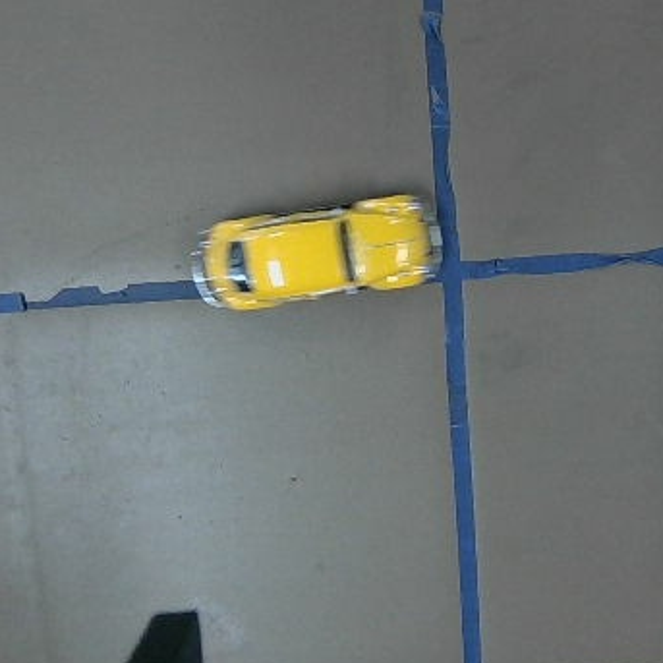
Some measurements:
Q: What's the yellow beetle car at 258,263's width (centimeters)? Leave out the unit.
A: 4.3
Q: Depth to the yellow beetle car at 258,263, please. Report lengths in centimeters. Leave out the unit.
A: 45.9
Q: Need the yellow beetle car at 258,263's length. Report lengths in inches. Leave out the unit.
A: 5.3
